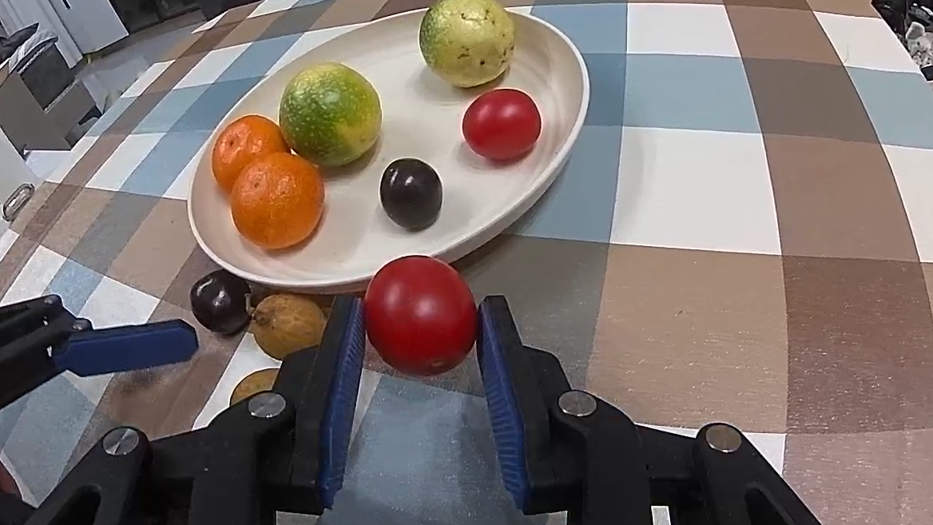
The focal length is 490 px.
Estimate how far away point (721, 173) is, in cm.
17.0
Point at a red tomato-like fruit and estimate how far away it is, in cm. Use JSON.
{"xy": [419, 310], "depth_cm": 11.2}
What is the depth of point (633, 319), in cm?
14.4
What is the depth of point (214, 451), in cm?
6.7
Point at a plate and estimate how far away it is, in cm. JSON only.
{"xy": [486, 194], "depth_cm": 19.8}
